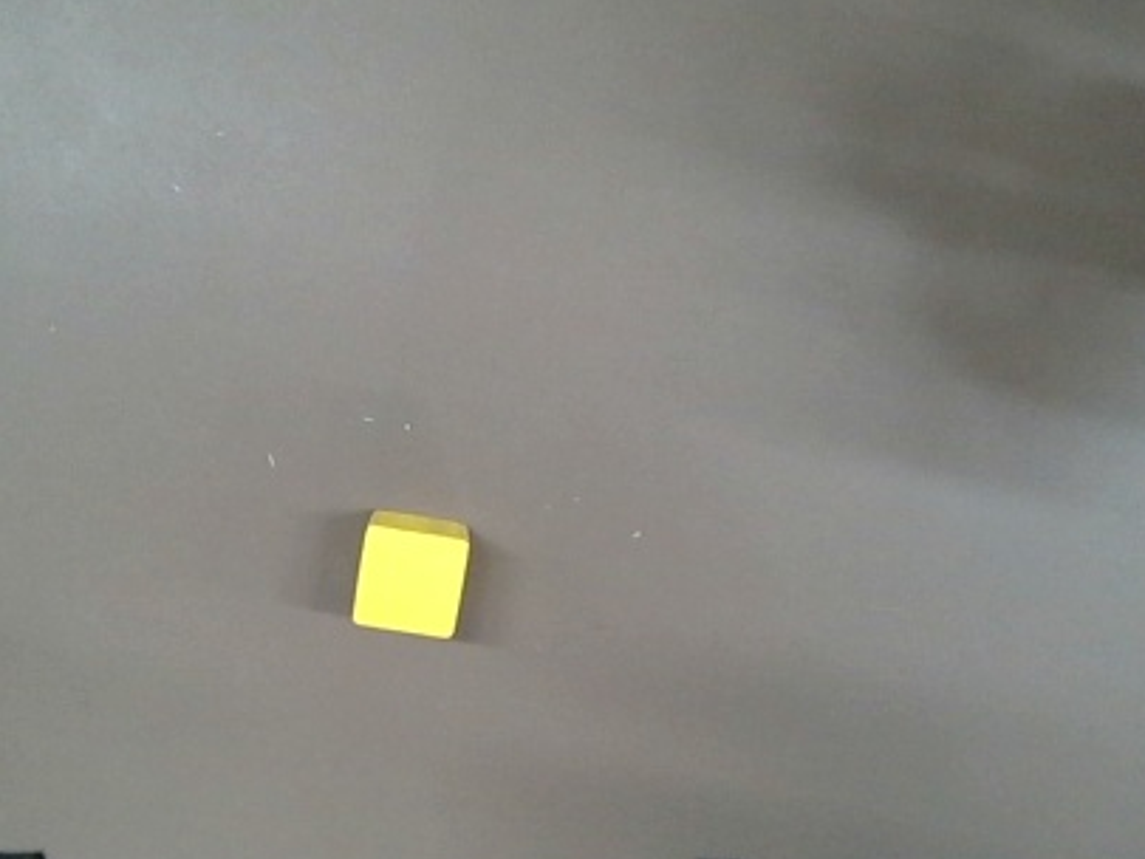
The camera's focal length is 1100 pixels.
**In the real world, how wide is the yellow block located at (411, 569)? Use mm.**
About 48 mm.

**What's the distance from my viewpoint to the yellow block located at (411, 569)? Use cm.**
About 52.2 cm.

